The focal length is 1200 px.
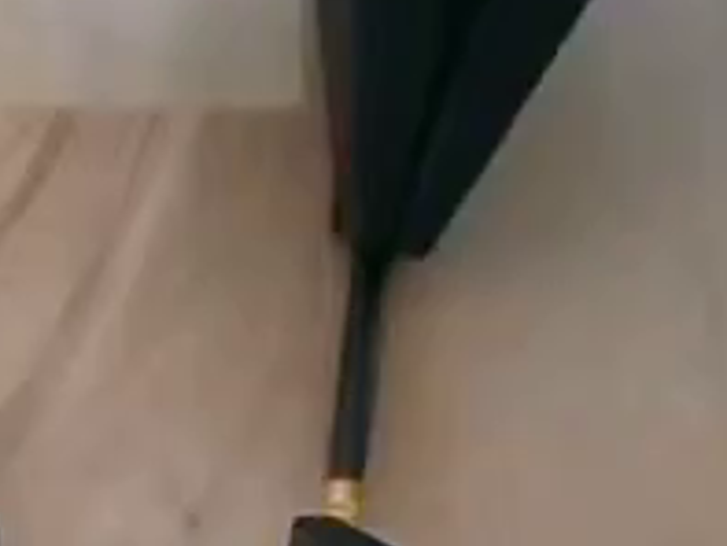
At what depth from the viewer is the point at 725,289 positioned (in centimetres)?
16.5

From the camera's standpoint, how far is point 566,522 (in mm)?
145

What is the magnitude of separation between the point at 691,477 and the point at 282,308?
2.02 inches

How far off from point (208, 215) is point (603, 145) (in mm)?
53

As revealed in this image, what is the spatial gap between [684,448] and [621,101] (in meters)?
0.051

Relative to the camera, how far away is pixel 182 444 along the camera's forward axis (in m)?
0.141

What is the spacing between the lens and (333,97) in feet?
0.525

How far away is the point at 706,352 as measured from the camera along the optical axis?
0.160 meters

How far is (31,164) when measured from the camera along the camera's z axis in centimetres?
15.9

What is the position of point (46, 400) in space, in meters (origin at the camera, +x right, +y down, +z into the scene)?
(-0.038, 0.015, 0.141)

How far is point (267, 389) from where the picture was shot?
147 millimetres

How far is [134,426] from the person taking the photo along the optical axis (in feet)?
0.464

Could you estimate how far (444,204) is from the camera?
0.160 meters

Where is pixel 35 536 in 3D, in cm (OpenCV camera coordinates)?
(-3.7, 3.0, 13.2)

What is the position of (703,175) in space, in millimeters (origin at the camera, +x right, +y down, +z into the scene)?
(42, -12, 175)
